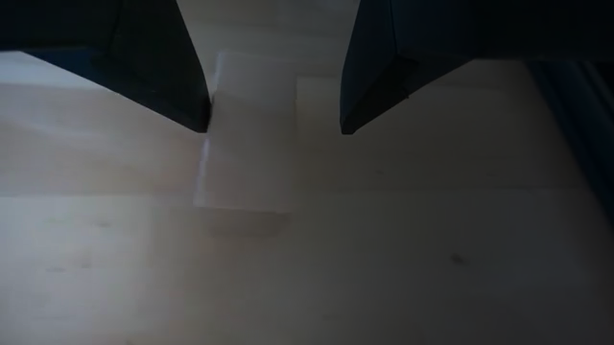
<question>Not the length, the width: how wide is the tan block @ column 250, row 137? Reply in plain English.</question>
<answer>The tan block @ column 250, row 137: about 0.029 meters.</answer>
